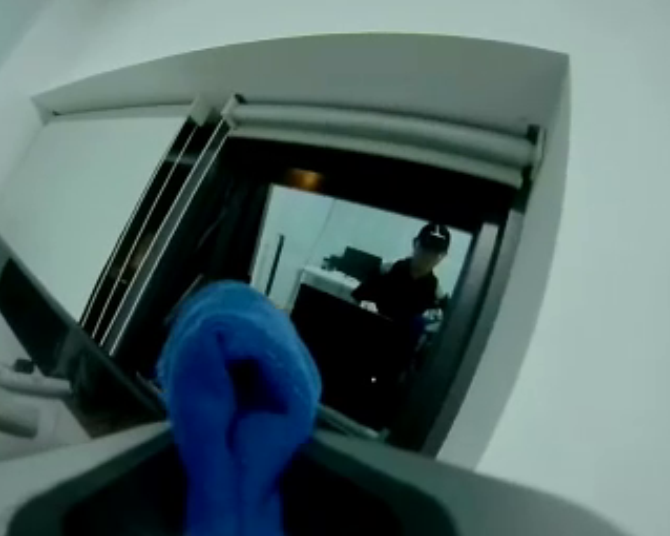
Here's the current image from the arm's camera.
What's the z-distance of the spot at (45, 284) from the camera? ~75.0 cm
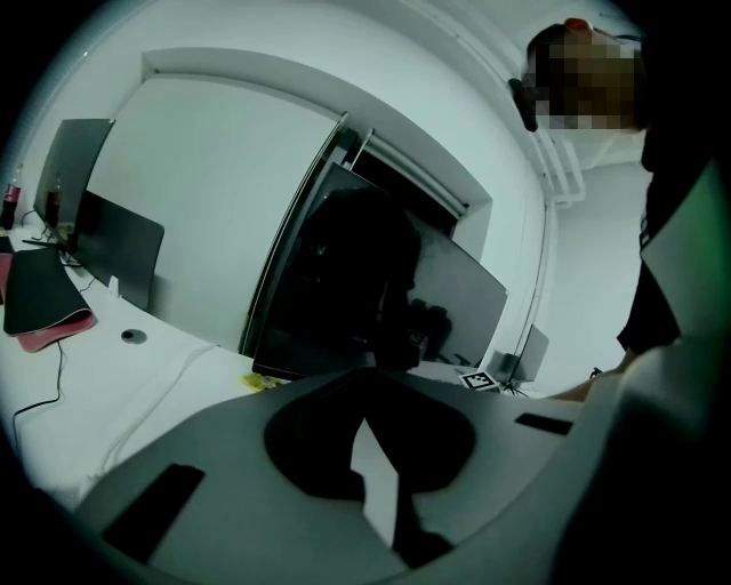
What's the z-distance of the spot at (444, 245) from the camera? ~33.8 cm
